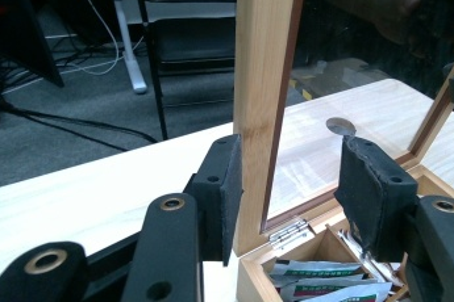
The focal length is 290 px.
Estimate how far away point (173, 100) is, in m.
1.578
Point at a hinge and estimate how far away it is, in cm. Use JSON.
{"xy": [292, 235], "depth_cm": 23.4}
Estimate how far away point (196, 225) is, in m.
0.063
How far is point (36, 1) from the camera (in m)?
1.645
